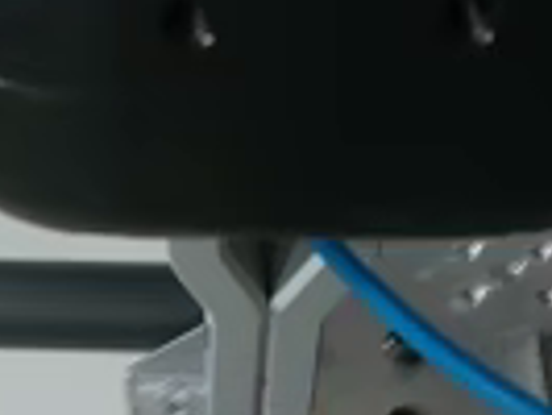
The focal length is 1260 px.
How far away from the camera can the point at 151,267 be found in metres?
0.409

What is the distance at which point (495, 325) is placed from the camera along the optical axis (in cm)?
34.1

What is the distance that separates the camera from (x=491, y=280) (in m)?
0.357

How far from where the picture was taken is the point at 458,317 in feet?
1.127

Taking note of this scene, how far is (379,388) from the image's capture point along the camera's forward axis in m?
0.320

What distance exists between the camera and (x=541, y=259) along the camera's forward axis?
14.36 inches
